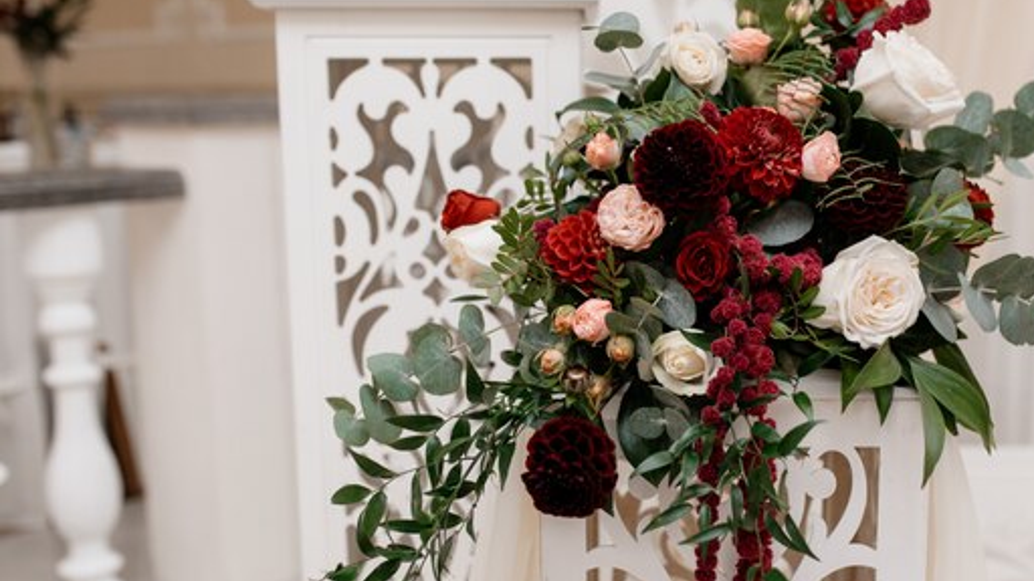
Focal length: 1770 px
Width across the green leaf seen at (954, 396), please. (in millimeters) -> 32mm
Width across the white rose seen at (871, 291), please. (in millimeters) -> 96mm
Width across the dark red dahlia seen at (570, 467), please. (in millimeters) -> 84mm
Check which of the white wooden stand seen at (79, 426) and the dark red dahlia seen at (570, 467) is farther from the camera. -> The white wooden stand
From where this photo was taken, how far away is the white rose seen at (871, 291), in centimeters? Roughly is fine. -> 153cm
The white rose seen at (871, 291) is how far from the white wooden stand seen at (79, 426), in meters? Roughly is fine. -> 2.02m
